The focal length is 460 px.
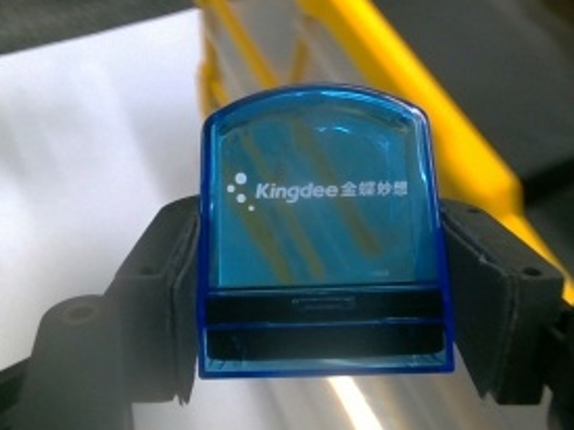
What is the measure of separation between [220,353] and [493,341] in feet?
0.15

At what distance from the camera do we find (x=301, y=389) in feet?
1.32

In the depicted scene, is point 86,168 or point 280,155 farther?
point 86,168

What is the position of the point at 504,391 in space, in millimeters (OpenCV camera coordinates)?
(36, 29, 76)

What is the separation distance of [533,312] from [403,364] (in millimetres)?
24

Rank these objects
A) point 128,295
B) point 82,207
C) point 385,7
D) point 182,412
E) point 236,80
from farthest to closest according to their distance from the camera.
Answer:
point 82,207 → point 182,412 → point 236,80 → point 385,7 → point 128,295

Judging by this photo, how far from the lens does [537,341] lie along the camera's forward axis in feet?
0.24

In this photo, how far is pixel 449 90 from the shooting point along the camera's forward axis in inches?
6.46

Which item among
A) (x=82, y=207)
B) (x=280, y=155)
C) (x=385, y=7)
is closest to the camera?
(x=280, y=155)

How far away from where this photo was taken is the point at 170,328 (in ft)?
0.24

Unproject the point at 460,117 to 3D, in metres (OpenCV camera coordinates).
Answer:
(0.059, -0.033, 0.154)

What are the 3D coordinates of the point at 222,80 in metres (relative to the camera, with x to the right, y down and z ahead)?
(-0.056, -0.116, 0.387)

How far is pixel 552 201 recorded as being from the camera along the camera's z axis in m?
0.15

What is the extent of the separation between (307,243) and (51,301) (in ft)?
1.32

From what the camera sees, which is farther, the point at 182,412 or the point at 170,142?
the point at 170,142

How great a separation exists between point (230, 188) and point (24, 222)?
43.7 centimetres

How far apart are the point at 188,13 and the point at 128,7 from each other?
38.47 inches

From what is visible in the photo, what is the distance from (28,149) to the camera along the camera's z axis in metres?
0.48

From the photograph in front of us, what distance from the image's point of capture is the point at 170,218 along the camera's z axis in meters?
0.09

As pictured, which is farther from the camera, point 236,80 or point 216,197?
point 236,80

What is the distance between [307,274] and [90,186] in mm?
442

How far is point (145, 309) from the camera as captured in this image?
71 mm

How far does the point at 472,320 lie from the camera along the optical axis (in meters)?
0.08
